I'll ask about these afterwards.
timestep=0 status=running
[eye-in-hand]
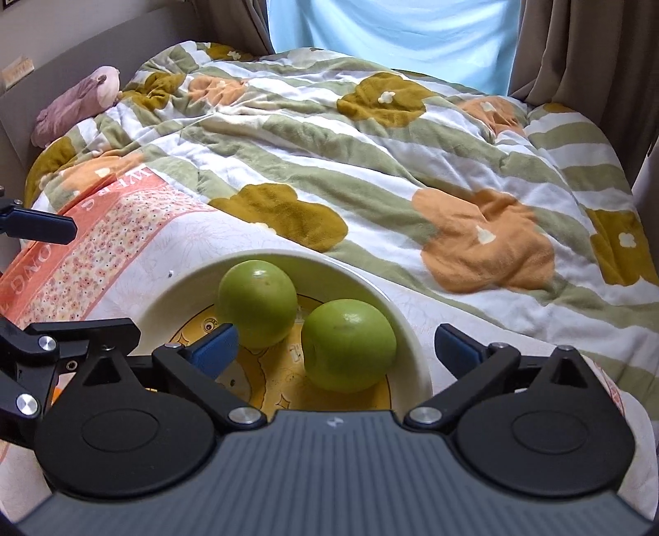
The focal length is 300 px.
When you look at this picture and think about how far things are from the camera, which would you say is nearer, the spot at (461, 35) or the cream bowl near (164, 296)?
cream bowl near (164, 296)
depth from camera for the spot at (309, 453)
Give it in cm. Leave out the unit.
4.7
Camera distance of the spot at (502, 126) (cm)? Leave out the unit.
72.2
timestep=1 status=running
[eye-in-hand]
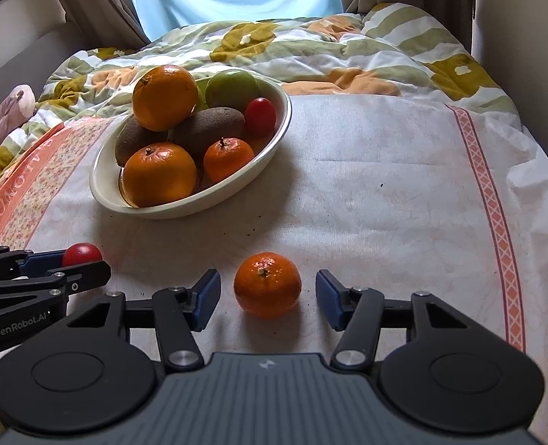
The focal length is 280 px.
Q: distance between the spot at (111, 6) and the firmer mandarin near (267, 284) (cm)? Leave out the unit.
173.4
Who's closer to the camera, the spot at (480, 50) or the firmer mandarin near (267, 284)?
firmer mandarin near (267, 284)
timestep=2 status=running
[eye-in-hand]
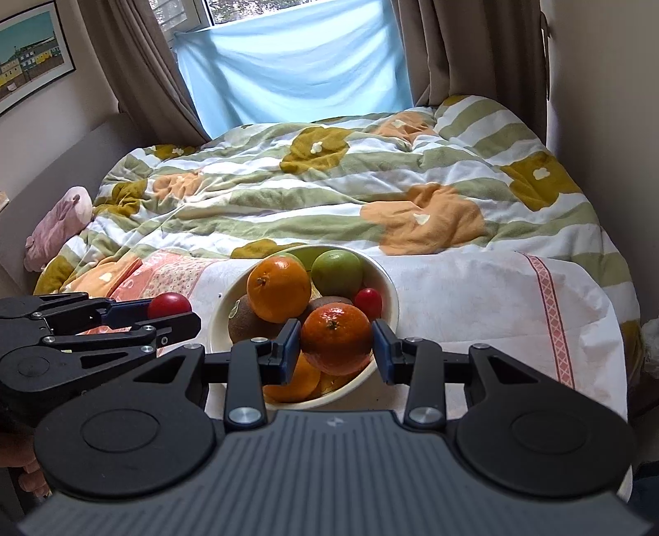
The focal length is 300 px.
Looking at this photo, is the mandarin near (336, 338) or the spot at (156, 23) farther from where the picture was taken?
spot at (156, 23)
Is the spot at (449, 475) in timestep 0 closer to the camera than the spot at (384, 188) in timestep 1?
yes
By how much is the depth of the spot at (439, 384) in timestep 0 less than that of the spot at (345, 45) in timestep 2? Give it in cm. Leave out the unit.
101.9
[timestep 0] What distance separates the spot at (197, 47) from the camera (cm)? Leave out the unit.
104.8
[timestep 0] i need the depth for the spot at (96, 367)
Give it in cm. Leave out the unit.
6.5
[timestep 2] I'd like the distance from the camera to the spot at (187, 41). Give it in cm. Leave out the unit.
121.4
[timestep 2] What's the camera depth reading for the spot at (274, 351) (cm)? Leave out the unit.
10.4
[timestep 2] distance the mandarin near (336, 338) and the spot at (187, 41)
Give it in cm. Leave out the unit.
178.4
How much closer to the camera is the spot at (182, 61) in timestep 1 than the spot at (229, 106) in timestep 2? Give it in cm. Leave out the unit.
60.5
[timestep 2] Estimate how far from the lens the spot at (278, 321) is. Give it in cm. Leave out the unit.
27.4
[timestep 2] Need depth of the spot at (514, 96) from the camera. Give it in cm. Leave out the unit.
100.2
